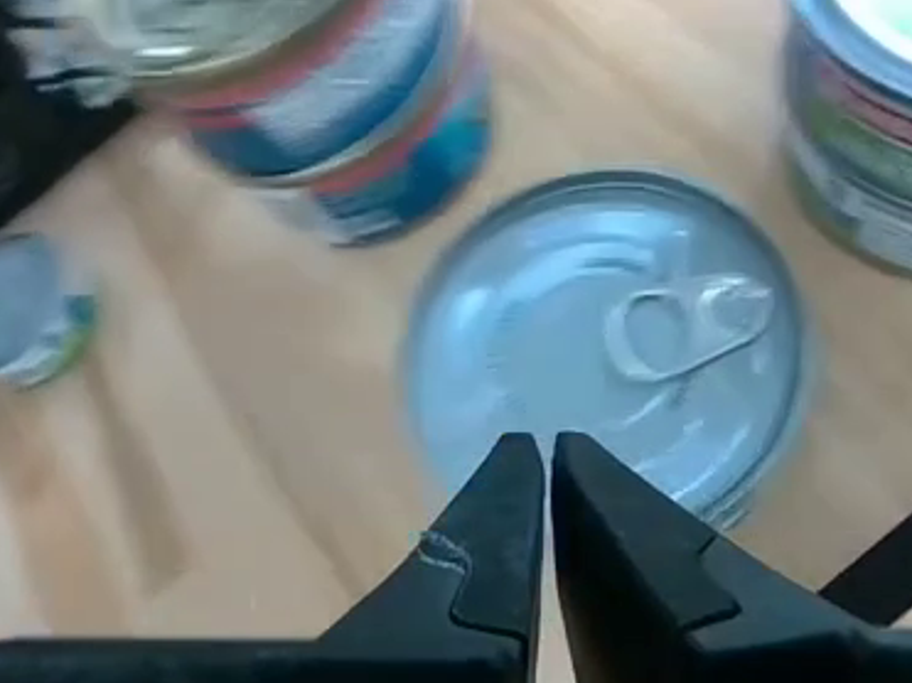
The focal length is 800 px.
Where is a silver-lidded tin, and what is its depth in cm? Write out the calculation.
Location: (610, 369)
Edge pixels: (412, 315), (802, 366)
Size in pixels = sqrt((802 - 412)^2 + (366 - 315)^2) = 393 px
Real size: about 8.6 cm
Depth = focal length * real size / size in pixels = 800 * 8.6 / 393 = 17.5 cm
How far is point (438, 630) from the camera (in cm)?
5.8
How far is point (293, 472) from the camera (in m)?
0.383
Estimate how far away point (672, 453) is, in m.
0.156
